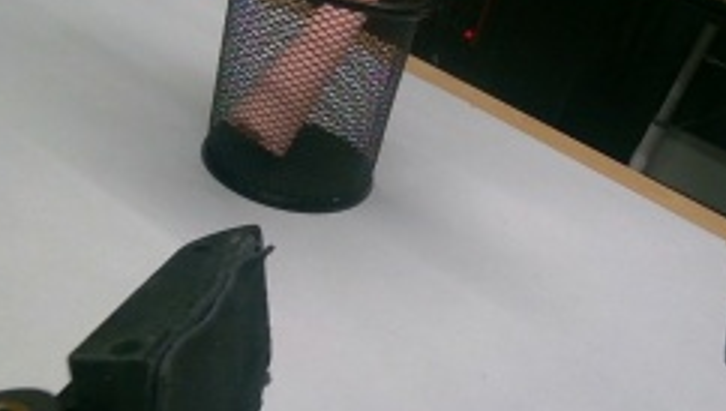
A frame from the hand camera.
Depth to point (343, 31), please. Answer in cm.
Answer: 26.1 cm
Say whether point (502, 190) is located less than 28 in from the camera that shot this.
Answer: yep
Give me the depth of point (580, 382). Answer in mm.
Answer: 248 mm
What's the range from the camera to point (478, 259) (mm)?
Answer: 306 mm
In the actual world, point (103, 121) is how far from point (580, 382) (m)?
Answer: 0.248 m
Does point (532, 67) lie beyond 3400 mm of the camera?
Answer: nope
